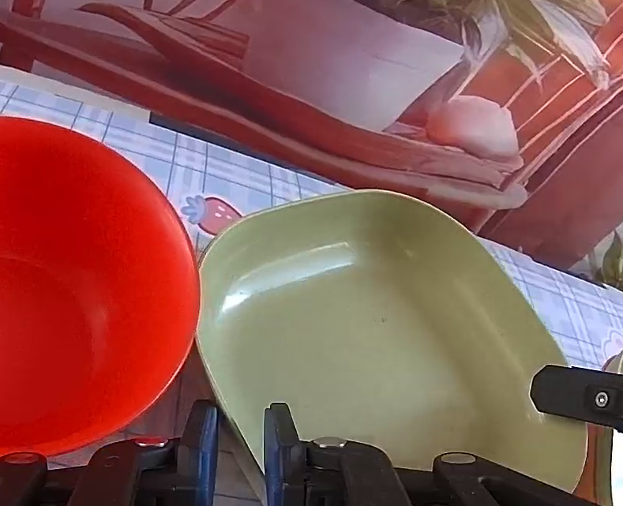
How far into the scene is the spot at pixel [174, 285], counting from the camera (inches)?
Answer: ~7.0 in
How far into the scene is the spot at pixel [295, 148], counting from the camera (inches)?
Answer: ~16.7 in
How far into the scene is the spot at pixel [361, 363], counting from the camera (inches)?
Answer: ~8.0 in
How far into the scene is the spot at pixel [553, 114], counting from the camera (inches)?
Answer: ~16.7 in
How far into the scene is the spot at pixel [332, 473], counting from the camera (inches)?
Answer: ~3.9 in
